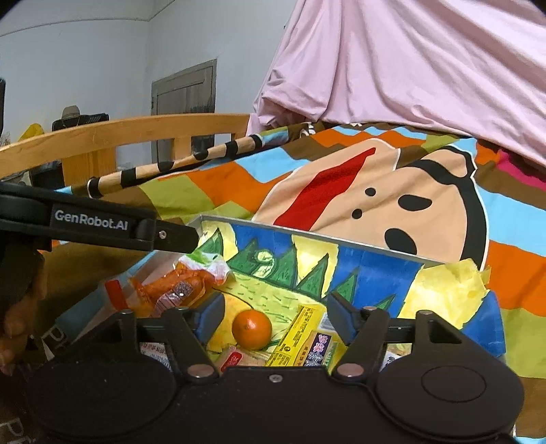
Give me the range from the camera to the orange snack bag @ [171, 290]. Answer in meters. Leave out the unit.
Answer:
0.210
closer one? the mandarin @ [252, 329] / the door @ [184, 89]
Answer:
mandarin
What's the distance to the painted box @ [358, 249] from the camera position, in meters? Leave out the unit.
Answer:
0.265
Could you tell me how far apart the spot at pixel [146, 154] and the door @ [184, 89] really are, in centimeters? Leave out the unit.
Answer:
85.1
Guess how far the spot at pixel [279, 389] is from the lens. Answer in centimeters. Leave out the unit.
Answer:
5.0
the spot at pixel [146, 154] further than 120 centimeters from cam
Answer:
Yes
